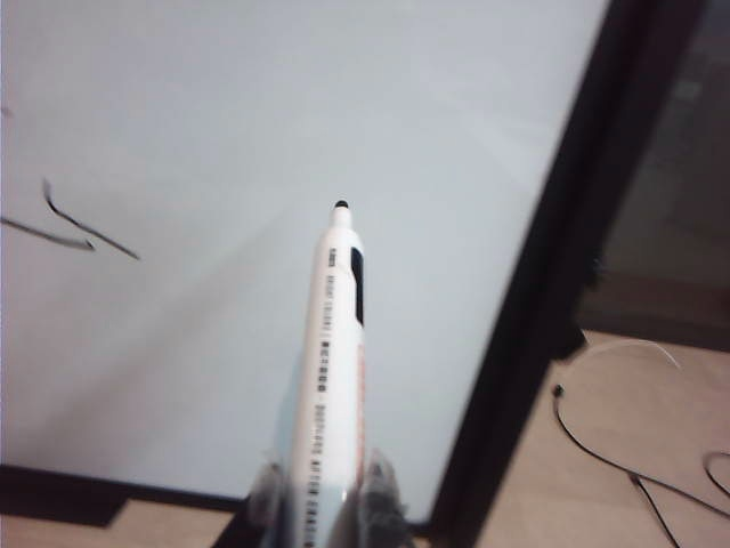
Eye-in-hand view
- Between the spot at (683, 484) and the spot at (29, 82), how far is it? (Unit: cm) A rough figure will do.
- ~184 centimetres
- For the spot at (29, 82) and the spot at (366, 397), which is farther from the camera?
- I'd go with the spot at (366, 397).
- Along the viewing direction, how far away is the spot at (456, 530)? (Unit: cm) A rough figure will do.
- Somewhere near 38 centimetres.
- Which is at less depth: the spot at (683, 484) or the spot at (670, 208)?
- The spot at (683, 484) is nearer the lens.
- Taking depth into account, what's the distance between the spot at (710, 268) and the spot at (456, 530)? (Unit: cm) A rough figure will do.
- They're about 222 centimetres apart.
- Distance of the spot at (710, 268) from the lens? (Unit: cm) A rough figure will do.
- 215 centimetres or so.
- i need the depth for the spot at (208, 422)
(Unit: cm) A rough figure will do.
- I'd say 36 centimetres.
